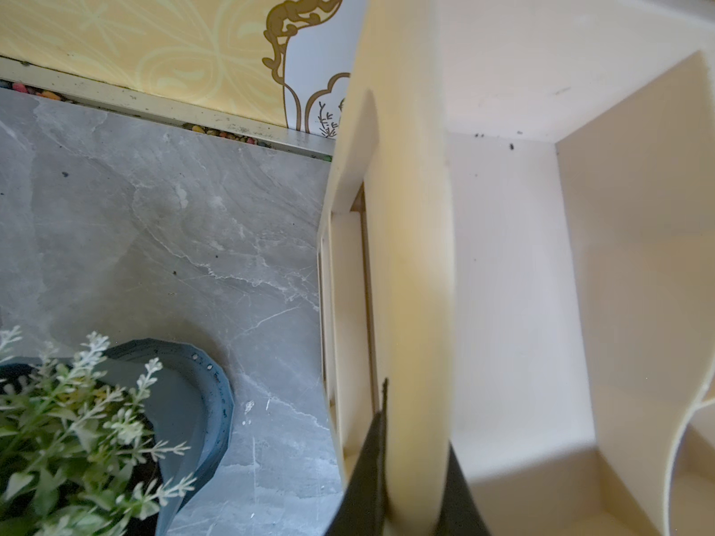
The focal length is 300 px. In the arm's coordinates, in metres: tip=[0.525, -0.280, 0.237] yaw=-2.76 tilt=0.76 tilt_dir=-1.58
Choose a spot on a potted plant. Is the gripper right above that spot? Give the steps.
Potted plant: at (70, 453)
Where the gripper would land: (326, 362)
Offset right in the image: about -0.123 m
Offset up in the image: about -0.019 m
Image right, in the arm's axes = (cos(yaw), sin(yaw)) = (cos(-2.76), sin(-2.76)) = (-0.928, -0.372)
Image up, in the arm's axes = (-sin(yaw), cos(yaw)) = (0.372, -0.928)
Move = offset right * image right + offset up * image up = -0.123 * (-0.928, -0.372) + (-0.019) * (0.372, -0.928) = (0.107, 0.063) m
New position = tip + move = (0.525, -0.280) + (0.107, 0.063) = (0.632, -0.217) m
Length of the move = sqrt(0.107^2 + 0.063^2) = 0.124 m
Lined up (within 0.02 m)? 0.124 >= 0.02, so no
